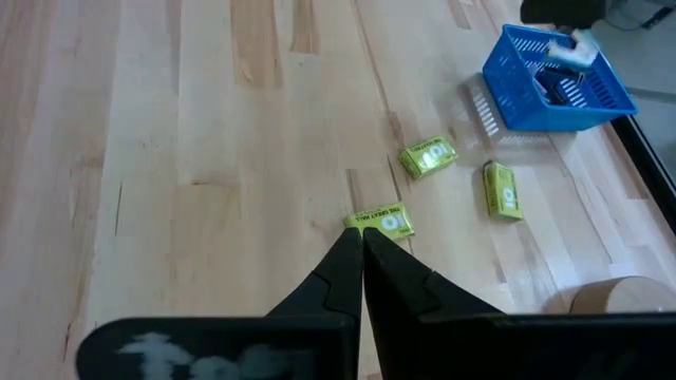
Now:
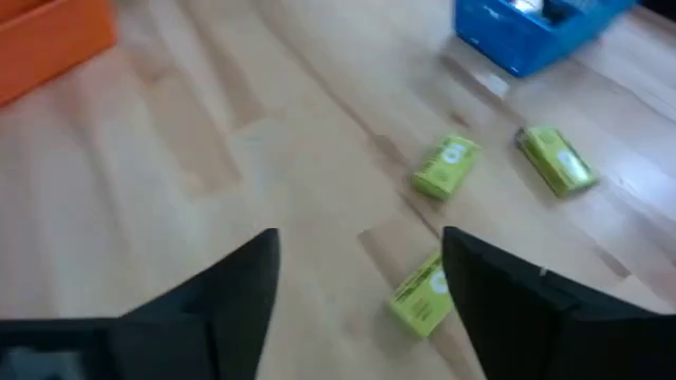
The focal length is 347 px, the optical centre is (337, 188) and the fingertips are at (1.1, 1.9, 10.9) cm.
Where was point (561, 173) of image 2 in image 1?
[499, 201]
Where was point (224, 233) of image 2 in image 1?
[253, 126]
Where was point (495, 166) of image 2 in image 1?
[460, 174]
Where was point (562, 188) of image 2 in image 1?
[494, 210]
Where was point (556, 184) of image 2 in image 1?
[492, 206]
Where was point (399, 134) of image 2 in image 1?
[407, 119]
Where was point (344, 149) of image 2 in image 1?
[364, 108]
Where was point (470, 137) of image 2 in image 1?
[454, 147]
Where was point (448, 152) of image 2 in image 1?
[434, 148]
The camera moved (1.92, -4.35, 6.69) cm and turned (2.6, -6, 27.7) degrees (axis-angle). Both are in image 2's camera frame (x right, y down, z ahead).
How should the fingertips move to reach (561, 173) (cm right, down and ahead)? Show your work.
Match in image 1: (499, 201)
Lens distortion: small
Without the rotation = (499, 201) rotated by (-2.6, 6, -27.7) degrees = (534, 127)
Disparity in y = 127 − 173 = -46 px
Pixels from centre = 127 − 188 = -61 px
Depth = (focal length × move down − pixels from centre × move ahead) ÷ disparity = (347 × (-4.35) − (-61) × 6.69) ÷ (-46) = (-1509.45 − (-408.09)) ÷ (-46) = -1101.36 ÷ (-46) = 23.9 cm
Right of the camera ≈ 15.6 cm
Down from the camera ≈ -1.0 cm
From the fingertips = (right, down, depth) − fingertips = (15.6, -1.0, 23.9) − (1.1, 1.9, 10.9) = (14.5, -2.9, 13.0) cm
Is that point where the fingertips would close? no
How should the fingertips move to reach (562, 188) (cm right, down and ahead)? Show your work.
Match in image 1: (494, 210)
Lens distortion: small
Without the rotation = (494, 210) rotated by (-2.6, 6, -27.7) degrees = (534, 138)
Disparity in y = 138 − 188 = -50 px
Pixels from centre = 138 − 188 = -50 px
Depth = (focal length × move down − pixels from centre × move ahead) ÷ disparity = (347 × (-4.35) − (-50) × 6.69) ÷ (-50) = (-1509.45 − (-334.5)) ÷ (-50) = -1174.95 ÷ (-50) = 23.5 cm
Right of the camera ≈ 15.4 cm
Down from the camera ≈ 0.0 cm
From the fingertips = (right, down, depth) − fingertips = (15.4, 0.0, 23.5) − (1.1, 1.9, 10.9) = (14.3, -1.9, 12.6) cm
Is that point where the fingertips would close? no
